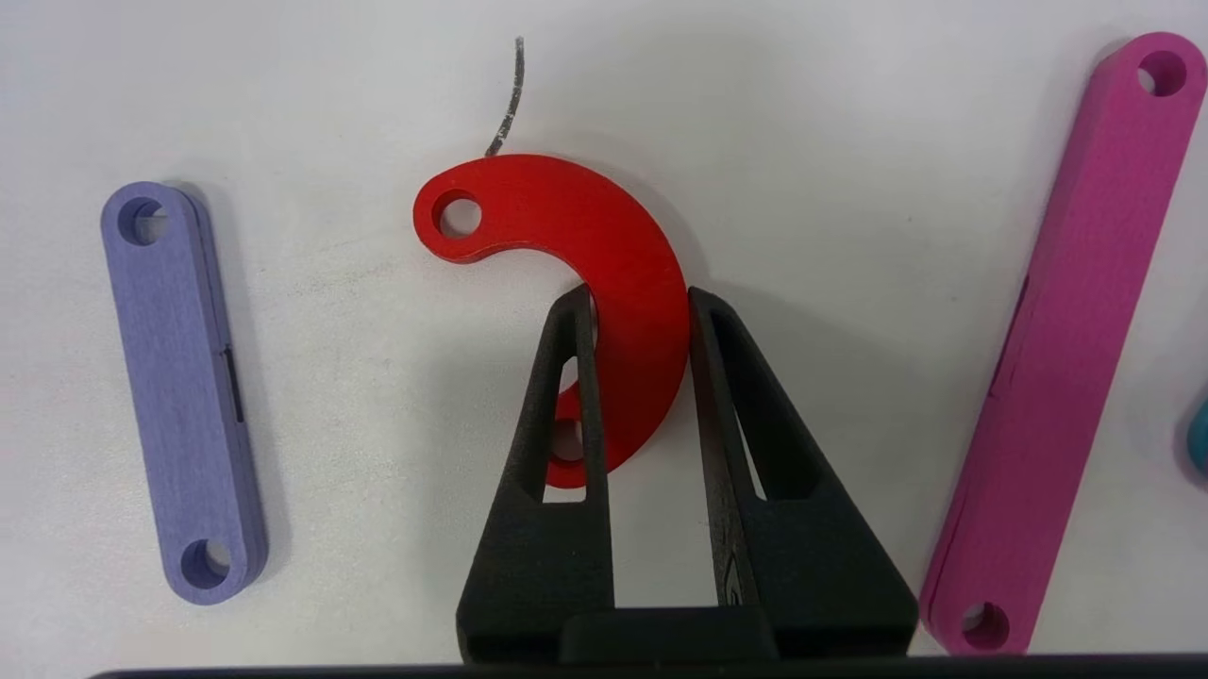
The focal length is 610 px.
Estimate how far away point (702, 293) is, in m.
0.115
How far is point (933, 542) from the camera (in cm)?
12.1
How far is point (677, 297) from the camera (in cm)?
11.4
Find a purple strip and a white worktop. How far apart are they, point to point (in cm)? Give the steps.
Purple strip: pixel (183, 392), depth: about 12.3 cm
White worktop: pixel (378, 397), depth: about 12.8 cm
Difference in the image plane: about 3.8 cm
Depth difference = 12.8 - 12.3 = 0.5 cm
Straight-line distance = sqrt(difference in the image plane^2 + depth difference^2) = sqrt(3.8^2 + 0.5^2) = 3.8 cm
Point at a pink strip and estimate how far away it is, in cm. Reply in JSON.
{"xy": [1061, 350], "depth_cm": 11.5}
